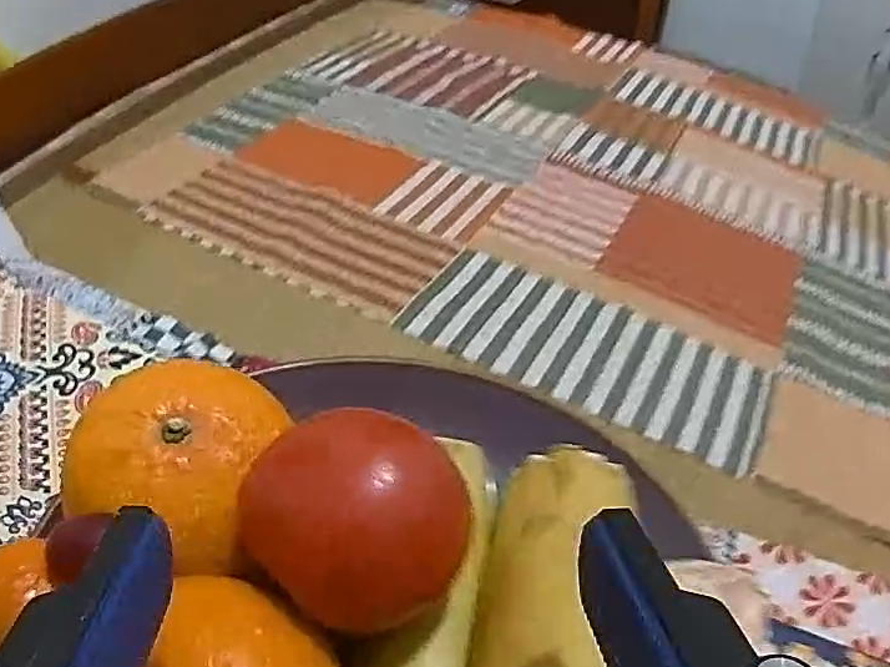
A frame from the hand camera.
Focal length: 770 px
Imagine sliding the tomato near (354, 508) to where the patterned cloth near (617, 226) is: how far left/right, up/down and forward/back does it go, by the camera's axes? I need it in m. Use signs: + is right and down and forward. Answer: 0.242, -0.141, 0.565
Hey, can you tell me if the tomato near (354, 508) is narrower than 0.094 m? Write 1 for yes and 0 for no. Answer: 1
